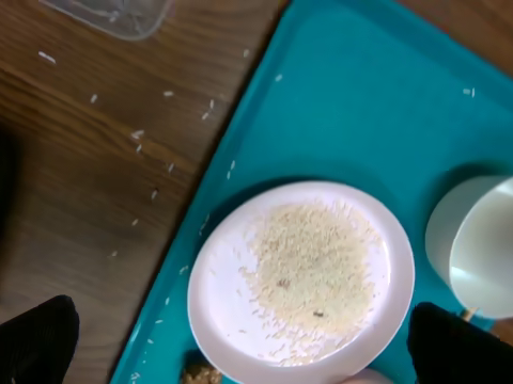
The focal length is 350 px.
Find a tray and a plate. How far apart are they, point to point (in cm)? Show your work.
Tray: at (389, 116), depth: about 27.3 cm
Plate: at (249, 355), depth: about 29.9 cm
Offset in the image plane: about 22.9 cm
Depth offset = 29.9 - 27.3 = 2.6 cm
Straight-line distance = sqrt(offset in the image plane^2 + depth offset^2) = sqrt(22.9^2 + 2.6^2) = 23.0 cm
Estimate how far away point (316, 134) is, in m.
0.267
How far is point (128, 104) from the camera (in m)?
0.243
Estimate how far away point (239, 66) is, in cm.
24.9
